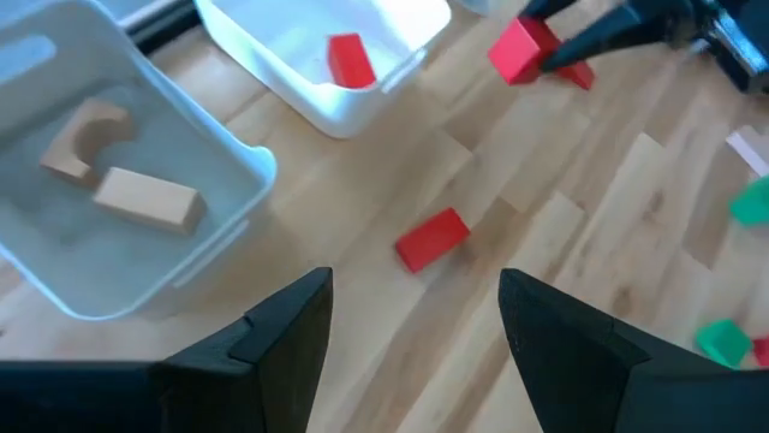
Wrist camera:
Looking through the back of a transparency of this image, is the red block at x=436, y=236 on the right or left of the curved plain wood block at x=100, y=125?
left
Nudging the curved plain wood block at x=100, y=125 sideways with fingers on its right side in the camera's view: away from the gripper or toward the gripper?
away from the gripper
